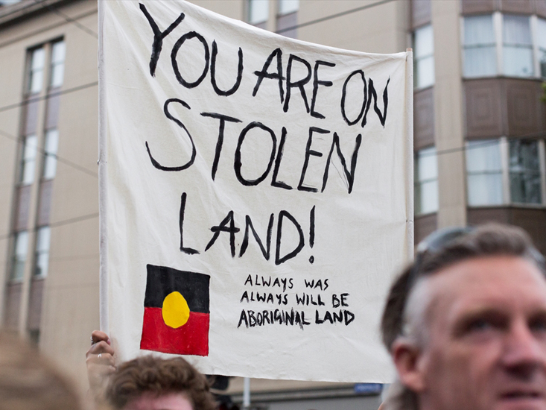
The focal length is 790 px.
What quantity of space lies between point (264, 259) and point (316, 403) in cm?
1547

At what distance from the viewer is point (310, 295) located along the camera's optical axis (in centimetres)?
336

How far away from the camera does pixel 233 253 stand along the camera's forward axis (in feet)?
10.7

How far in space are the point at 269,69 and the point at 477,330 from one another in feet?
7.68

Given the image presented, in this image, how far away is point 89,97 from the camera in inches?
908

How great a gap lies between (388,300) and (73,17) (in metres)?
23.1

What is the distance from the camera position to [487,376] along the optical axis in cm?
142

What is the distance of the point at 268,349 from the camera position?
3.23m

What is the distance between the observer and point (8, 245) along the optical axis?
23.8 metres

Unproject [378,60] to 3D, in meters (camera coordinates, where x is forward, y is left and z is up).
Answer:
(3.92, -0.53, 0.72)

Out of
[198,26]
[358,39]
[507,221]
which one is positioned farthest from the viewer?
[507,221]

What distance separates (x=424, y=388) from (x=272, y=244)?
1.88 metres

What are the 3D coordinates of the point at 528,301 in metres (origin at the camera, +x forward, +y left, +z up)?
(1.51, -0.49, -0.19)

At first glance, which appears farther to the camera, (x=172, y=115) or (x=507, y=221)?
(x=507, y=221)

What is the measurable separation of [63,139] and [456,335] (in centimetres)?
2285

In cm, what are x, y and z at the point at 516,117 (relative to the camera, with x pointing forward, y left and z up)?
(1665, -516, 185)

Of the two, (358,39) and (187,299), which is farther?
(358,39)

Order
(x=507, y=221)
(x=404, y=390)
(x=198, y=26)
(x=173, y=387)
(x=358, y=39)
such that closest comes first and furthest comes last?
(x=404, y=390) → (x=173, y=387) → (x=198, y=26) → (x=358, y=39) → (x=507, y=221)

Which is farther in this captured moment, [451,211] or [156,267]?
[451,211]

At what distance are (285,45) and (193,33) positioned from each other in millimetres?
457

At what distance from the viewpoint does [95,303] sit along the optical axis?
20.9 metres

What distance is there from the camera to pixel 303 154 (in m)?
3.56

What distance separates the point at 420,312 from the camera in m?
1.58
